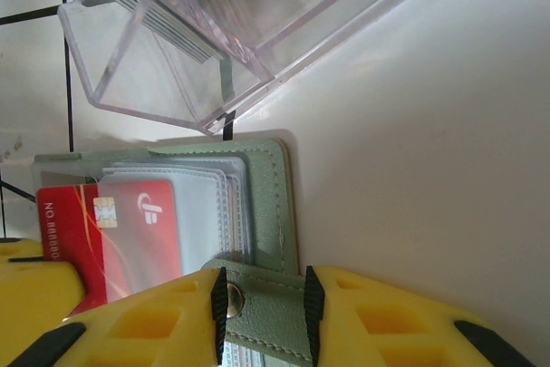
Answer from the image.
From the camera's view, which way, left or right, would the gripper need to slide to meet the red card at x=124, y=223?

left

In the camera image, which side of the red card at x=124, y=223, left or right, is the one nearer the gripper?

right

